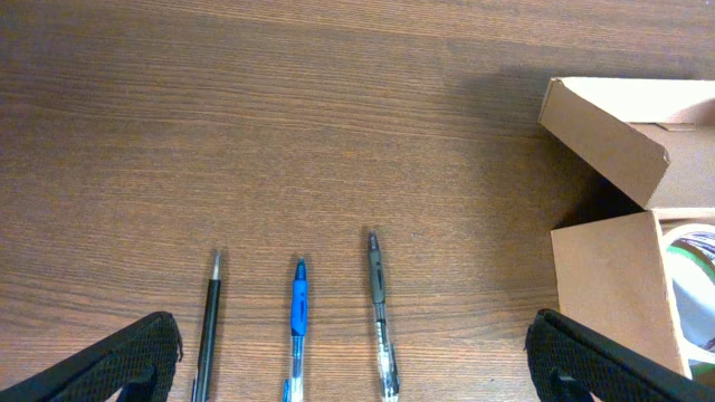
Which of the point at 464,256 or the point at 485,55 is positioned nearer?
the point at 464,256

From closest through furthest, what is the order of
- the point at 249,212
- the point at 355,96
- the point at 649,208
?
the point at 649,208 < the point at 249,212 < the point at 355,96

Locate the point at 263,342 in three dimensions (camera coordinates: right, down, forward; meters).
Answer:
(-0.073, 0.107, 0.276)

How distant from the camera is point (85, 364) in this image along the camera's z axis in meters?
0.065

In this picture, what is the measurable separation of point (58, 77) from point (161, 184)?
132 millimetres

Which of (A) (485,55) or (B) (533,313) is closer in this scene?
(B) (533,313)

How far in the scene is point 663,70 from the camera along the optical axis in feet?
1.189

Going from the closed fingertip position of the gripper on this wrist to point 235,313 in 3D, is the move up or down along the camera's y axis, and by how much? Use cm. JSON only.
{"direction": "down", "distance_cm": 5.2}

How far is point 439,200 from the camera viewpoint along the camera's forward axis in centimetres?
31.2

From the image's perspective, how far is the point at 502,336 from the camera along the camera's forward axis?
293mm

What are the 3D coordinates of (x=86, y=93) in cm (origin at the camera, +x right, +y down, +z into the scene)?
(-23.0, -9.2, 30.3)

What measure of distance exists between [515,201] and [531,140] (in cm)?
6.2

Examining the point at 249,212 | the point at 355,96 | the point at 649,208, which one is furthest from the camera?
the point at 355,96

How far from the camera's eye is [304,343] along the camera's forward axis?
0.912 ft

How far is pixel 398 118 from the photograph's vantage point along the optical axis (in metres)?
0.324

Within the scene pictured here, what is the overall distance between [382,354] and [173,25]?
33.6 centimetres

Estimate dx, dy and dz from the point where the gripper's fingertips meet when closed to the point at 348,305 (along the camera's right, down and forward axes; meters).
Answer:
(-0.008, 0.048, 0.192)

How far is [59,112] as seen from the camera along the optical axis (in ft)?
0.978

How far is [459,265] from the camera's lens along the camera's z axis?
30.2 centimetres

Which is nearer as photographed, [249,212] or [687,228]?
[687,228]

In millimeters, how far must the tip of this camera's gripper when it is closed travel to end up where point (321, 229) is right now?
205

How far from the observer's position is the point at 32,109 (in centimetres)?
29.6

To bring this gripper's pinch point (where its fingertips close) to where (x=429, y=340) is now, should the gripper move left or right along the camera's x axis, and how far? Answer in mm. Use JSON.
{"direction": "right", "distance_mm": 57}

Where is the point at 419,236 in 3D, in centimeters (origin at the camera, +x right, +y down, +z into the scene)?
(5.1, 2.9, 30.4)

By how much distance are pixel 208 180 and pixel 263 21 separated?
6.16 inches

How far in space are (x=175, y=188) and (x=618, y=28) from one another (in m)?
0.453
